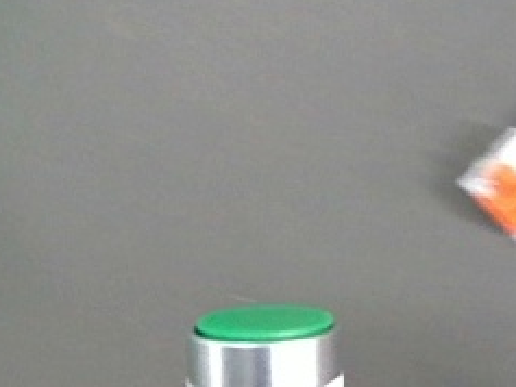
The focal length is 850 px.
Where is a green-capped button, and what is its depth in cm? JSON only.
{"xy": [244, 322], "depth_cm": 15.2}
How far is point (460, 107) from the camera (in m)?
0.371
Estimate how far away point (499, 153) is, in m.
0.359
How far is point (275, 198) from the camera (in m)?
0.384
